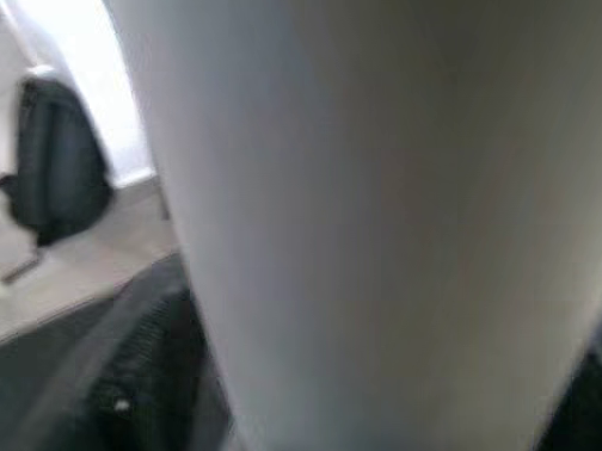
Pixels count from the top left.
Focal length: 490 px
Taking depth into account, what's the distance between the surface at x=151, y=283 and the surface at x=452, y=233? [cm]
The real-world distance between the surface at x=151, y=283 and the surface at x=452, y=233 is approximately 4.7 centimetres.
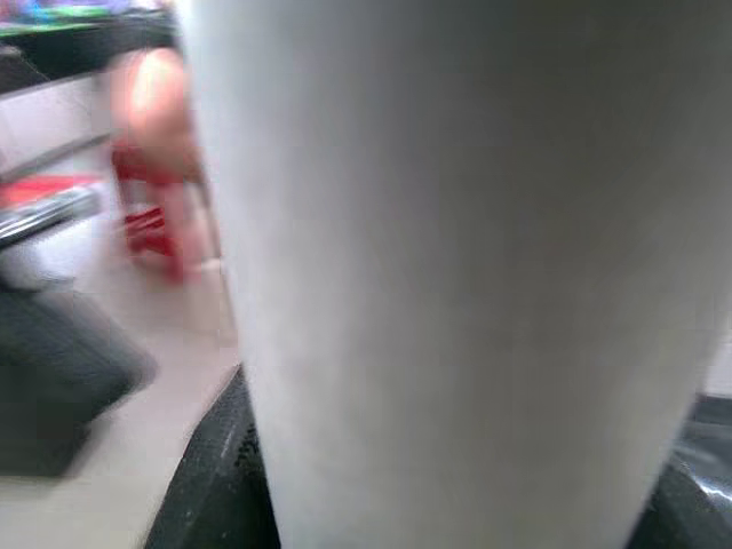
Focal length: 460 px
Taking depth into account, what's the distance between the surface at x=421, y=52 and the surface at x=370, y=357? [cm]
The real-world distance between the surface at x=421, y=52 and the surface at x=370, y=357 is approximately 3.0 centimetres.
